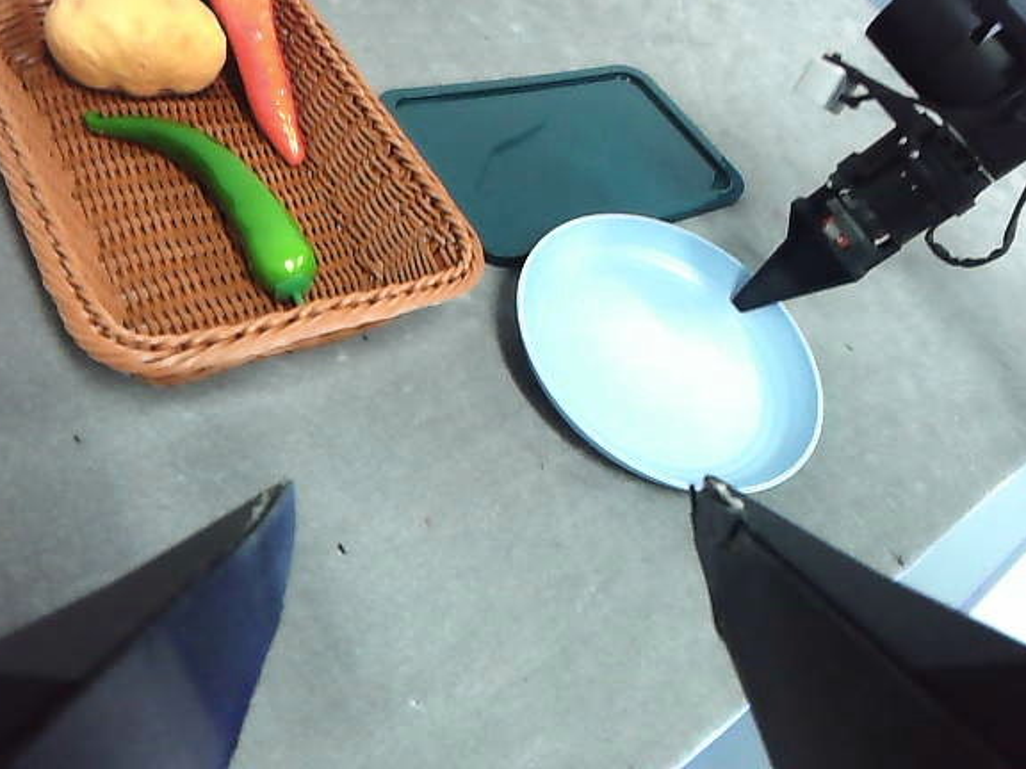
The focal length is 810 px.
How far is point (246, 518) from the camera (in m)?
0.113
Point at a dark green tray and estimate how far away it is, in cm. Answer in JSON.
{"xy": [545, 150], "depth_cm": 59.2}
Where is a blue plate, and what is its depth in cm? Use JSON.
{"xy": [684, 387], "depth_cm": 49.5}
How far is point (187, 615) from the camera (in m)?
0.093
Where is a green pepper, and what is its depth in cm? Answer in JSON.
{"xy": [280, 253], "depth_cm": 39.6}
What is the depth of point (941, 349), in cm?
61.2
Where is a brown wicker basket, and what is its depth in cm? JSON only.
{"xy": [150, 283], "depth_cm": 40.1}
